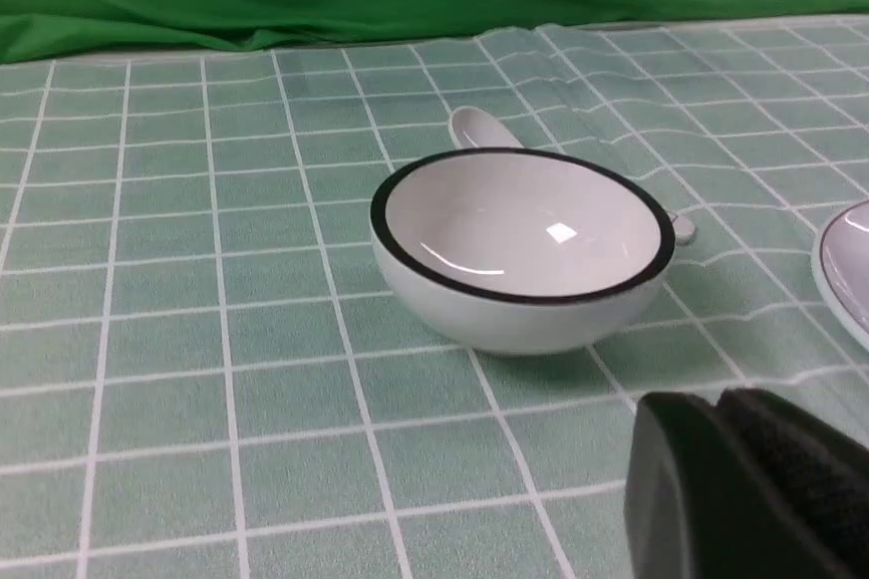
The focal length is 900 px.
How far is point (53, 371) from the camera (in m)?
0.346
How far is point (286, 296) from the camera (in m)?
0.388
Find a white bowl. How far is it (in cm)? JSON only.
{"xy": [521, 239], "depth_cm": 37.6}
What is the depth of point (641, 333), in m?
0.370
